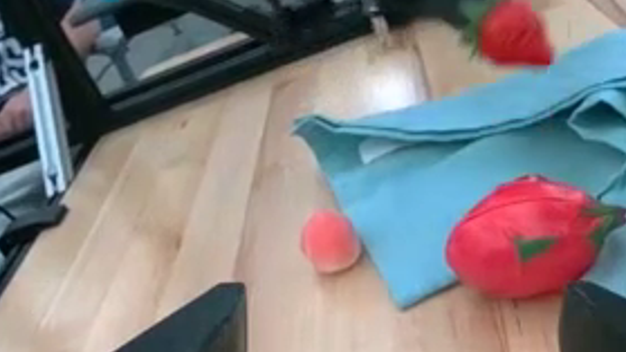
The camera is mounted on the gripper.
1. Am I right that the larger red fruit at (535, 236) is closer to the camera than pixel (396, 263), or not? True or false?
True.
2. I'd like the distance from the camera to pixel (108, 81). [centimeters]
77.7 centimeters.
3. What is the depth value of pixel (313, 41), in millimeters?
721 millimeters.
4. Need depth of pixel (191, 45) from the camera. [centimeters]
82.3 centimeters.
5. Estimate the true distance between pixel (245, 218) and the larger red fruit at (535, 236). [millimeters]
240 millimeters.
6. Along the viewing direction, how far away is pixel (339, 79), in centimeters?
63.7 centimeters.
